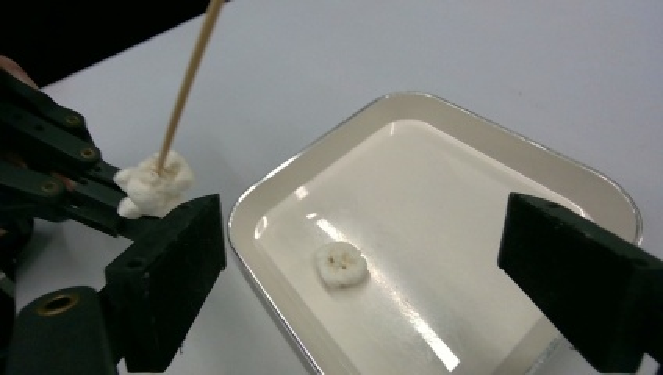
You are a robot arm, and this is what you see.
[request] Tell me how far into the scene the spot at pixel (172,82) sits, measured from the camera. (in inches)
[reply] 13.3 inches
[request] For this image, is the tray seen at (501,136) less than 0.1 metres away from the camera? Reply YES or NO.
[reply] NO
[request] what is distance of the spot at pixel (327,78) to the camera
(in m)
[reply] 0.286 metres
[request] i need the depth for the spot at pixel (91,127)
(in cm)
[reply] 31.3 centimetres
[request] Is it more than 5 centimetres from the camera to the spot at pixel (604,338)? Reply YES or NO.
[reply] YES
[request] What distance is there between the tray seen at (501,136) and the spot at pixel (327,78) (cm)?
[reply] 15.3 centimetres
